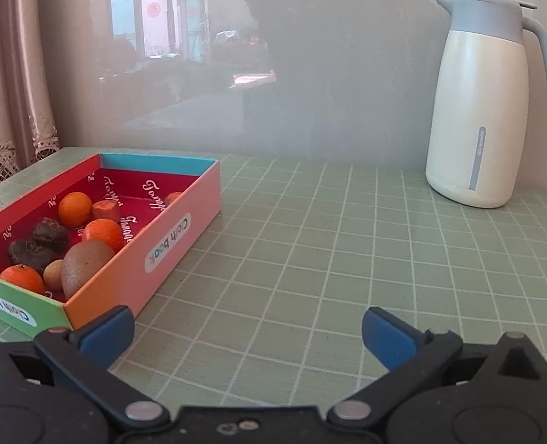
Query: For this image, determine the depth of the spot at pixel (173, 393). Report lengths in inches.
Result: It's 7.2 inches away.
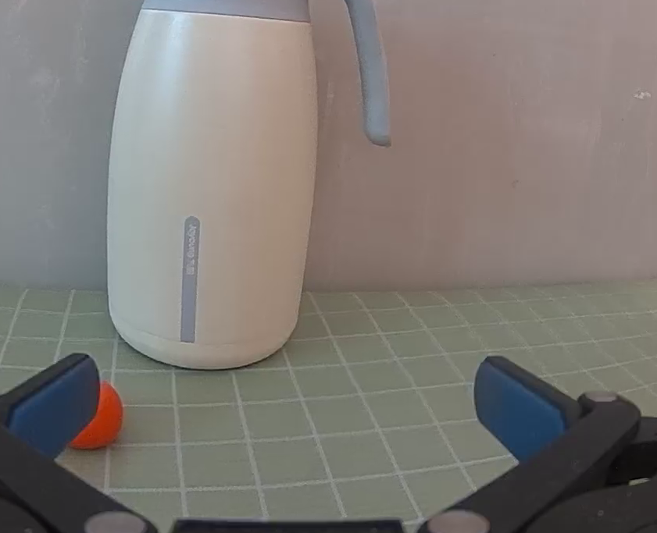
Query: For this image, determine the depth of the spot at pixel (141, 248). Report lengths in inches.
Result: It's 12.4 inches away.
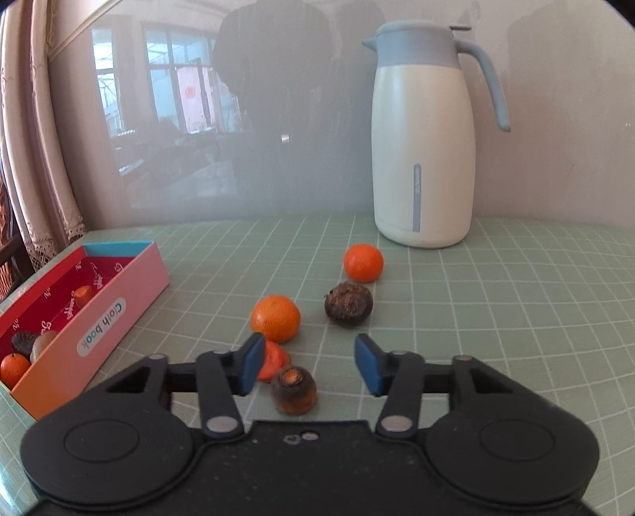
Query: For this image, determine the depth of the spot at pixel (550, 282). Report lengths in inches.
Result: It's 9.3 inches away.
